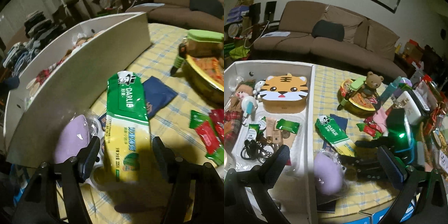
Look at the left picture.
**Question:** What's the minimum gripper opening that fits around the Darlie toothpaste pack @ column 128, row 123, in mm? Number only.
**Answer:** 55

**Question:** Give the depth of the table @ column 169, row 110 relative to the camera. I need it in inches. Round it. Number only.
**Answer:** 6

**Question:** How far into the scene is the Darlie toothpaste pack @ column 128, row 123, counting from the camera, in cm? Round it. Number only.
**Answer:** 13

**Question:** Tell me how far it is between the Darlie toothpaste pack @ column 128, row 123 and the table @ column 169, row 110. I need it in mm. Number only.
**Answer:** 62

